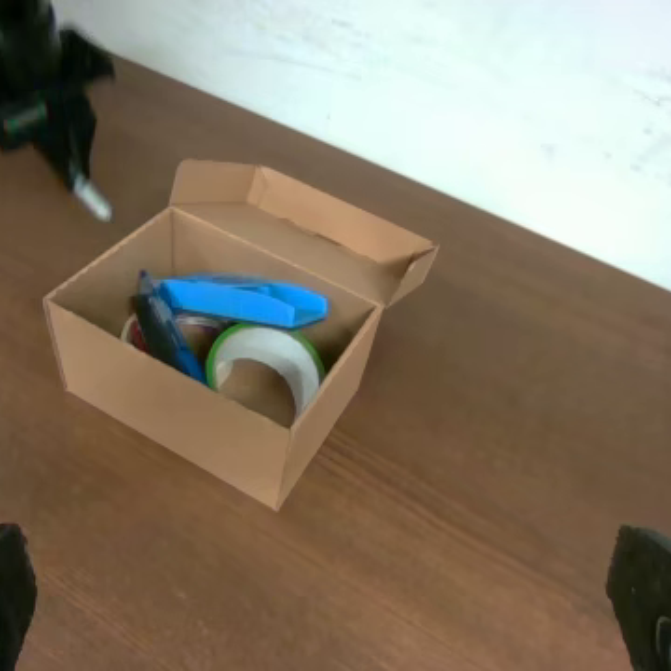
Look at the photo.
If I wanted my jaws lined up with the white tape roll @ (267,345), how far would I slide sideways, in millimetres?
left 47 millimetres

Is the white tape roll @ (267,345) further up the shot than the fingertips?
yes

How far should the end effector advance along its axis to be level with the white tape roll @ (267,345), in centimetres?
approximately 34.4 centimetres

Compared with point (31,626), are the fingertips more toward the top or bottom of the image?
top

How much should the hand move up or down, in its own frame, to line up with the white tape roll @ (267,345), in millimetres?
down 129 millimetres

